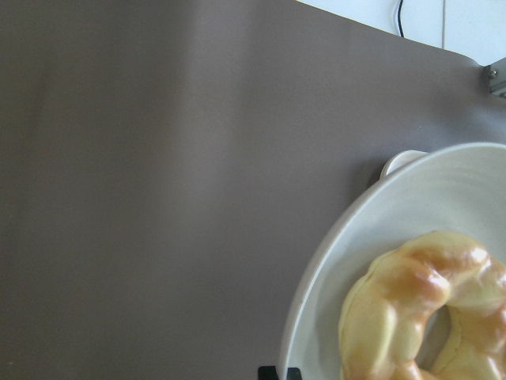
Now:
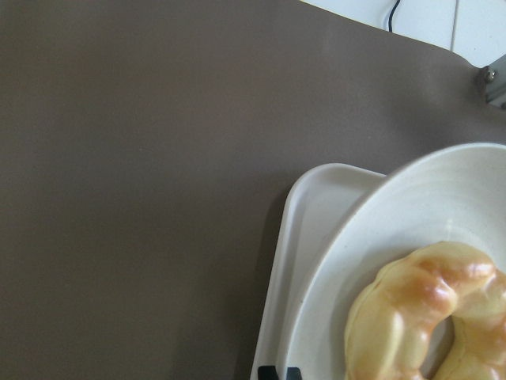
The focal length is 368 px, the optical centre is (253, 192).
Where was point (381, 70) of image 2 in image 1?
[420, 73]
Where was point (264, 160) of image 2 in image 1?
[362, 146]
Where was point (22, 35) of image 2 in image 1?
[201, 75]
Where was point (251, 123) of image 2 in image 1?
[351, 122]
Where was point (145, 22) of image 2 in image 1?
[275, 56]
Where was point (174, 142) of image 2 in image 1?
[309, 141]
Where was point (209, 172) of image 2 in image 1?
[333, 159]
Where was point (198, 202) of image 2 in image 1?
[330, 179]
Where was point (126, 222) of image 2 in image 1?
[293, 198]
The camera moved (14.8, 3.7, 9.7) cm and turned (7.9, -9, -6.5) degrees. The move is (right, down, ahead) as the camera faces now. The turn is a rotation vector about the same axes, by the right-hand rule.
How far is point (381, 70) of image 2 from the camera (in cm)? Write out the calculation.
Match in image 1: (420, 73)
Lens distortion: small
Corrected for the turn = (420, 73) rotated by (-7.9, 9, 6.5) degrees = (499, 143)
Disparity in x = 499 - 381 = 118 px
Pixels from centre = 499 - 253 = 246 px
Depth = (focal length · move right - pixels from centre · move ahead) / disparity = (368 · 14.8 - 246 · 9.7) / 118 = (5446.4 - 2386.2) / 118 = 3060.2 / 118 = 25.9 cm
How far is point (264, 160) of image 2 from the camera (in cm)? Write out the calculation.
Match in image 1: (362, 146)
Lens distortion: small
Corrected for the turn = (362, 146) rotated by (-7.9, 9, 6.5) degrees = (430, 212)
Disparity in x = 430 - 264 = 166 px
Pixels from centre = 430 - 253 = 177 px
Depth = (focal length · move right - pixels from centre · move ahead) / disparity = (368 · 14.8 - 177 · 9.7) / 166 = (5446.4 - 1716.9) / 166 = 3729.5 / 166 = 22.5 cm
